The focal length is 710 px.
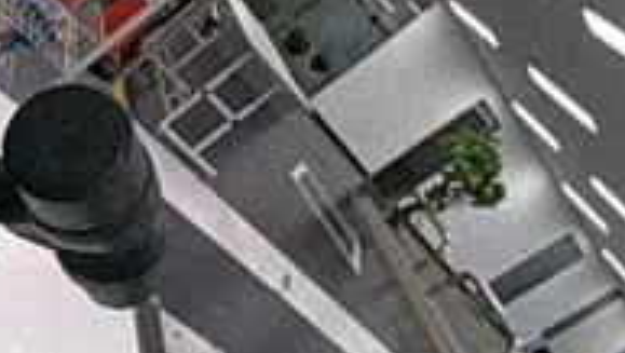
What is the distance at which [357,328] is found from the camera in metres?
4.97

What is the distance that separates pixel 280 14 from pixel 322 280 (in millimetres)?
3253

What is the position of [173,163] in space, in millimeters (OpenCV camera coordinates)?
(-757, -70, 3734)

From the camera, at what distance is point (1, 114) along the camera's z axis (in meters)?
0.80

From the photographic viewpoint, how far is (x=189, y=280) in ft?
9.75

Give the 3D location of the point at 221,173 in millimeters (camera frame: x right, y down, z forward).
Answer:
(-581, -21, 4405)

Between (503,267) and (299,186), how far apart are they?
3368 mm

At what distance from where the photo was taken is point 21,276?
0.64 m

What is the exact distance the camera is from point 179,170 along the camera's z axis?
12.454 feet

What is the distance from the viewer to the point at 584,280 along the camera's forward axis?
880.0 cm

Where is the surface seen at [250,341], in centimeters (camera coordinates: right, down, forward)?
(-28.3, 72.7, 313.8)

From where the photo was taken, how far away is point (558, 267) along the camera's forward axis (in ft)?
28.68

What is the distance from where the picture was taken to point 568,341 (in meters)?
8.94

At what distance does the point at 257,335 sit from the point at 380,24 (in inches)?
190.93

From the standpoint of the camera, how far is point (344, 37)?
729.1 centimetres
